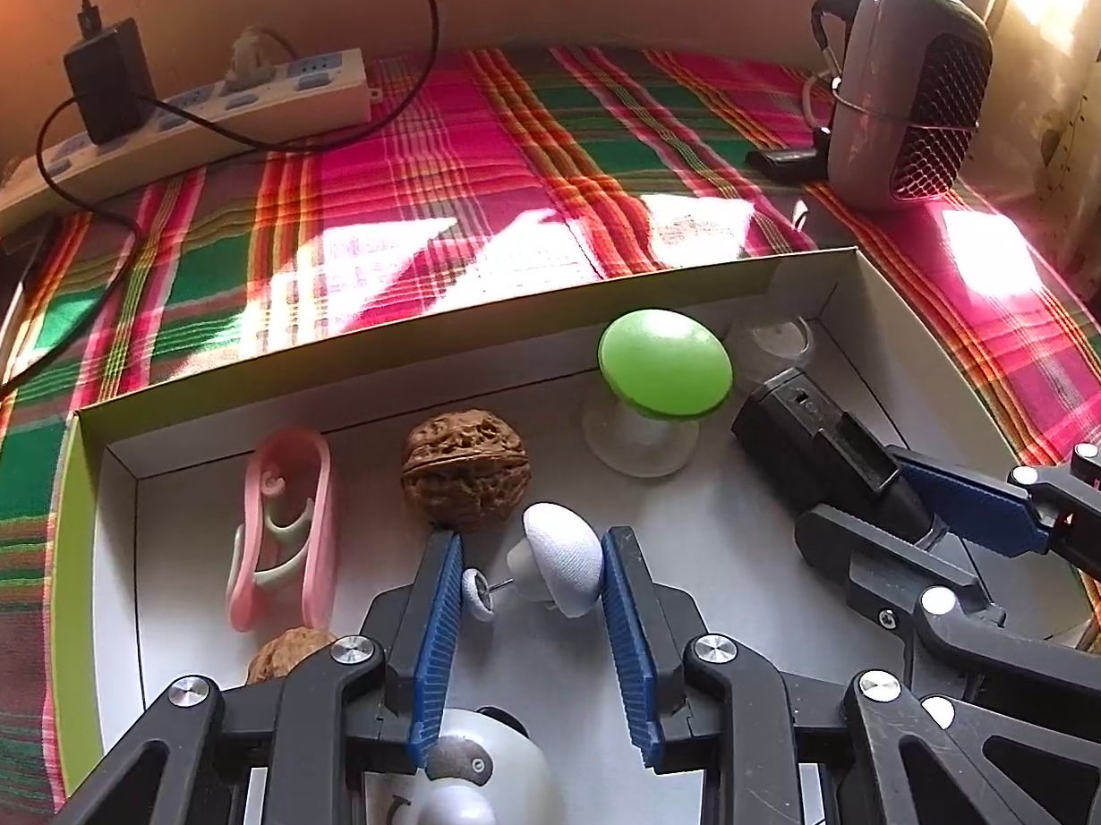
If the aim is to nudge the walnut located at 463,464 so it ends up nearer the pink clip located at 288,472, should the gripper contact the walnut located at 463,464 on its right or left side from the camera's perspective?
right

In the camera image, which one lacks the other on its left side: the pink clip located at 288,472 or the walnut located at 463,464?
the pink clip

